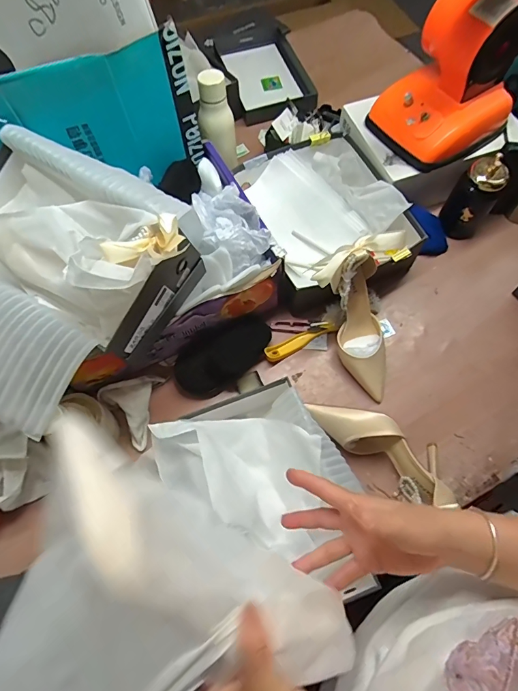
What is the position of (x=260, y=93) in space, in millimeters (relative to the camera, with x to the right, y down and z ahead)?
(3, -638, 1001)

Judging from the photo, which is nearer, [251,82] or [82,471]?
[82,471]

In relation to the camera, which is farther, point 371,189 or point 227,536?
point 371,189

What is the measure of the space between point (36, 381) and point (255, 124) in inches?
30.13

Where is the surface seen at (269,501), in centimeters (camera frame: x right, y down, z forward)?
(1.5, 22.7, 57.6)

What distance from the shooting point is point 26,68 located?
50.9cm

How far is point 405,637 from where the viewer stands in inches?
14.38

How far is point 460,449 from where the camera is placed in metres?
0.629

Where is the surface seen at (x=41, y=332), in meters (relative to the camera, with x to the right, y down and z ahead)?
(-0.269, -0.016, 0.489)

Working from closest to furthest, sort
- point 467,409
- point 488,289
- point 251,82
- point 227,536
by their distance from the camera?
1. point 227,536
2. point 467,409
3. point 488,289
4. point 251,82

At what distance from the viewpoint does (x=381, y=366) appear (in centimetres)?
66.3

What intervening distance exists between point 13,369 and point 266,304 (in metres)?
0.400

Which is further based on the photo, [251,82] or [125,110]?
[251,82]

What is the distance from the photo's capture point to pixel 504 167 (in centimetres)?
66.3

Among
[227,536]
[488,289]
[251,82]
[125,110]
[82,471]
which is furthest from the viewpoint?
[251,82]

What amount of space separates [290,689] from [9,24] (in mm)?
744

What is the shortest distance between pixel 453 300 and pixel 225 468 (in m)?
0.525

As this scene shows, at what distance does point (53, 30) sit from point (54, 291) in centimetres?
32.0

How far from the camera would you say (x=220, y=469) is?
514 mm

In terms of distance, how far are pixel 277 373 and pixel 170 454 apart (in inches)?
9.29

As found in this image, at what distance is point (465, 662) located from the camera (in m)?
0.276

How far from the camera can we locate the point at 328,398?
0.678 meters

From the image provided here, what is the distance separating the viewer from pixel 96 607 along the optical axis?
26.9 cm
